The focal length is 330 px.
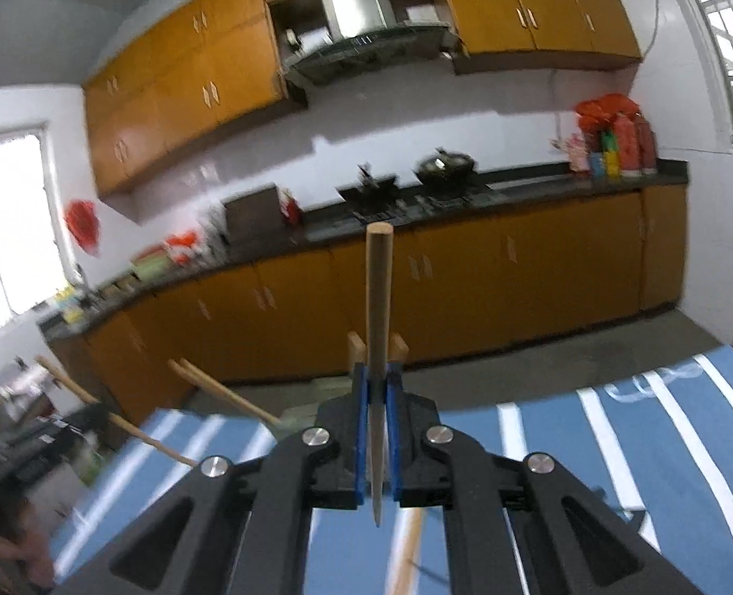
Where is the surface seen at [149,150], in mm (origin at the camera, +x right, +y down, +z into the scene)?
(-1369, -907, 1569)

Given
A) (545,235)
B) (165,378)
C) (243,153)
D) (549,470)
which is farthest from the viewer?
(243,153)

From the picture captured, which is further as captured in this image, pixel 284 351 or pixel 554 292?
pixel 284 351

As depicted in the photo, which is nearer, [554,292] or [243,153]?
[554,292]

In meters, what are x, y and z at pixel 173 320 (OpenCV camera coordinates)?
(-1.172, 0.146, 1.741)

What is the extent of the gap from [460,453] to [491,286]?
145.9cm

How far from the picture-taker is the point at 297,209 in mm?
1928

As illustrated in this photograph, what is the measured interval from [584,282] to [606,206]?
1.281ft

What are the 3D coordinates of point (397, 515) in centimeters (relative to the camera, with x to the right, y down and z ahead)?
(3.5, 26.3, 33.1)

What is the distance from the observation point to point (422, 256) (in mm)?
1412

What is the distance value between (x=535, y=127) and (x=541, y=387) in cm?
146.9

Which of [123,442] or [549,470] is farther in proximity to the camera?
[123,442]

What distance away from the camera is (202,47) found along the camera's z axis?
1.288 m

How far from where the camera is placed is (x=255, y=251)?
1.629 m

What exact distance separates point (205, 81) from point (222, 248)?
1084 millimetres

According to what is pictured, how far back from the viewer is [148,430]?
1.879 ft

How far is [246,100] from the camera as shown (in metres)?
1.407

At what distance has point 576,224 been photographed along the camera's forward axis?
4.095 feet

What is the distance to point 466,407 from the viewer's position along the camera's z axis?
1.307 meters

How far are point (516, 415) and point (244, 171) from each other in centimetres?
207.1

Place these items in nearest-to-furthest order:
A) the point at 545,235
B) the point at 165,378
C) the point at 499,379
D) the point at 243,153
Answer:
1. the point at 545,235
2. the point at 499,379
3. the point at 165,378
4. the point at 243,153

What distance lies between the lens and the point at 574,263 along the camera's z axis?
1317 mm

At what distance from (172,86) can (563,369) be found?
8.611ft
